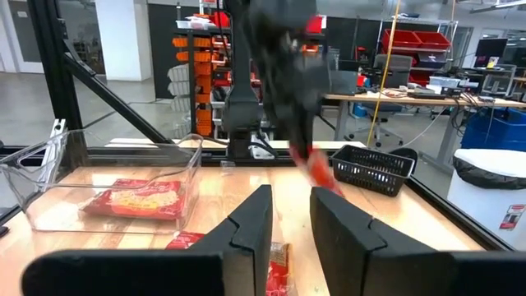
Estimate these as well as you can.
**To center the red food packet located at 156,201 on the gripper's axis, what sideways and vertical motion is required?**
0.165 m left, then 0.145 m down

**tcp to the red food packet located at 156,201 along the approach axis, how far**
0.228 m

